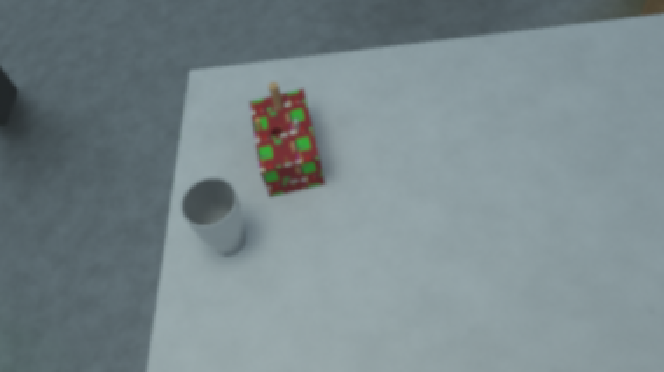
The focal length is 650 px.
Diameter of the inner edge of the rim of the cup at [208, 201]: 3.0 in
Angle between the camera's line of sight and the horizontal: 56°
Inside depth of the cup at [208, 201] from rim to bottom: 4.6 in
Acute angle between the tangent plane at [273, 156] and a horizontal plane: 0°
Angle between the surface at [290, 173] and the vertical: 1°
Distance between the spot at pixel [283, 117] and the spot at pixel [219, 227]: 9.0 in
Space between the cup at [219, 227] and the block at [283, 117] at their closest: 2.2 in
